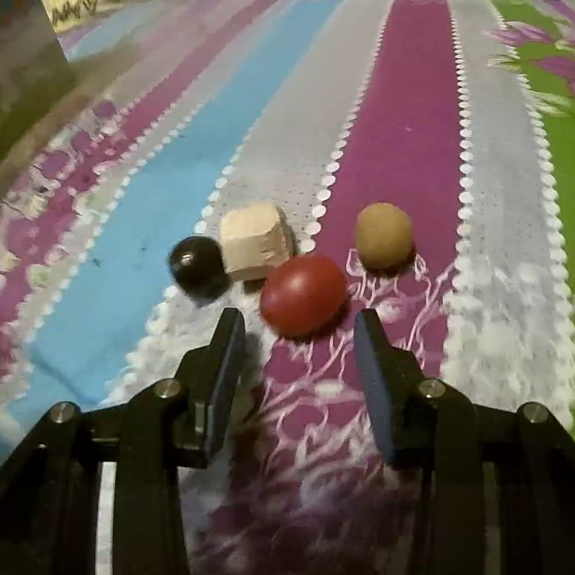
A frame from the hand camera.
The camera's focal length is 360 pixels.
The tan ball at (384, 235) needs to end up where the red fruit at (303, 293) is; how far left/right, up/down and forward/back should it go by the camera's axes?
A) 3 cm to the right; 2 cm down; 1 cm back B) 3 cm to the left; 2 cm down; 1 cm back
B)
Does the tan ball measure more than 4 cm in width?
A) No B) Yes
A)
